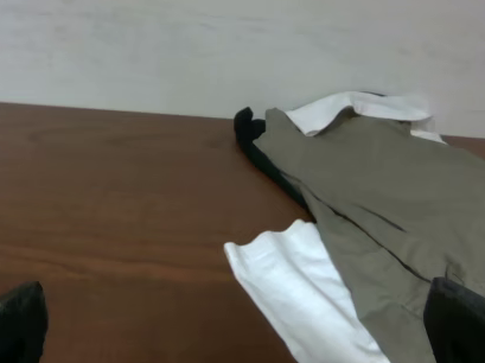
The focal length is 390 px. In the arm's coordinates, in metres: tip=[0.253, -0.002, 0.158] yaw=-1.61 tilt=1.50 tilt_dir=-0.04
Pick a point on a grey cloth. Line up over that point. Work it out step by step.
Grey cloth: at (427, 214)
Where the gripper would land: below the image
Error right in the image ~ 0.209 m
Error up in the image ~ 0.264 m
Image right, in the arm's axes = (cos(yaw), sin(yaw)) = (cos(-1.61), sin(-1.61)) = (-0.039, -0.999)
Image up, in the arm's axes = (-sin(yaw), cos(yaw)) = (0.999, -0.039)
Move = error right * image right + error up * image up = 0.209 * (-0.039, -0.999) + 0.264 * (0.999, -0.039) = (0.256, -0.219) m
New position = tip + move = (0.253, -0.002) + (0.256, -0.219) = (0.509, -0.221) m
Distance to move = sqrt(0.256**2 + (-0.219)**2) = 0.337 m
Lined up before moving (within 0.02 m)? 0.337 >= 0.02, so no
